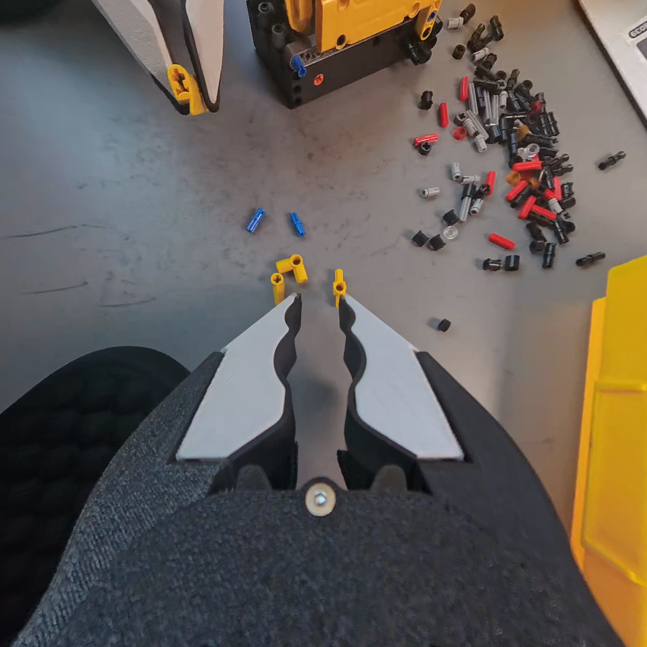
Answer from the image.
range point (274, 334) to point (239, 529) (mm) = 64
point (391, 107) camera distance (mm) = 186
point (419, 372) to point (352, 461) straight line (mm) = 92
